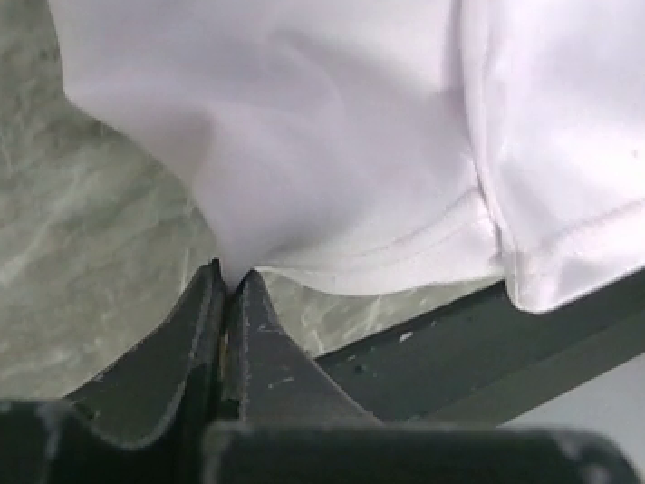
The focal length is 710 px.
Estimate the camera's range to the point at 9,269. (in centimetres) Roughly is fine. It's roughly 18 cm from the lens.
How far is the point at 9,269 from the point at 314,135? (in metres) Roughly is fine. ~0.09 m
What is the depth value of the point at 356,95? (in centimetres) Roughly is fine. 19 cm, roughly.
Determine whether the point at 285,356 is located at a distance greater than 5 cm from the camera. Yes.
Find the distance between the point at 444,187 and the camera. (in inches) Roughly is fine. Looks like 8 in.
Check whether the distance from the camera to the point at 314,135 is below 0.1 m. No.
